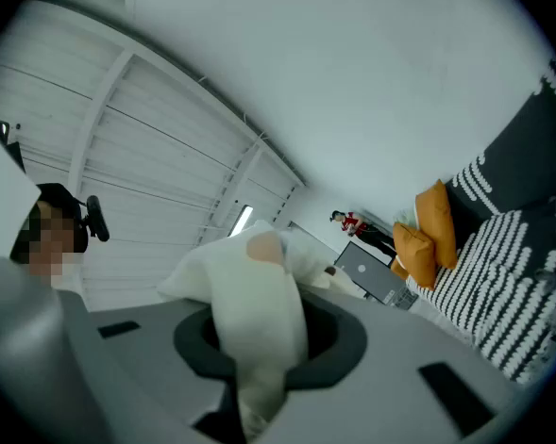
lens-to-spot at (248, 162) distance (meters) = 1.79
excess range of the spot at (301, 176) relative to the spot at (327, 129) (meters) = 2.01
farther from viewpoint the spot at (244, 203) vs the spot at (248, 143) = spot at (244, 203)
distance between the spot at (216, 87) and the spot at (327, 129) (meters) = 1.16
